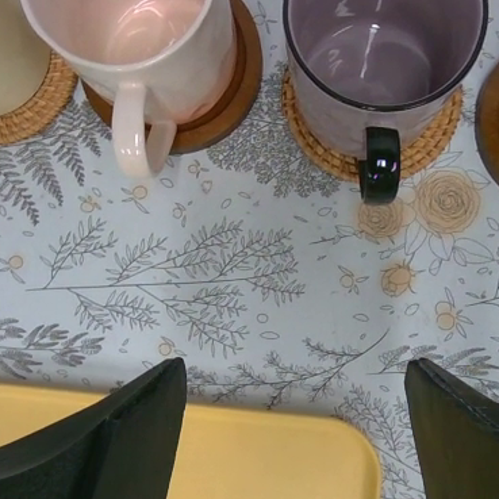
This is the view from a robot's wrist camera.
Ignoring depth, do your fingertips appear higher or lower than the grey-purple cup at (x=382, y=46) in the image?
Lower
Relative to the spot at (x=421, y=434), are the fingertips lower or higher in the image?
Higher
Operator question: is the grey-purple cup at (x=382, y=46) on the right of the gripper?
Yes
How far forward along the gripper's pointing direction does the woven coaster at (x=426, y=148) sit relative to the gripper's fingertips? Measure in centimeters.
19
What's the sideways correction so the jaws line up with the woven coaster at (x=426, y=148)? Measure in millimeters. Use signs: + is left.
-76
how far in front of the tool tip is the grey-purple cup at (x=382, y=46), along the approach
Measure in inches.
9
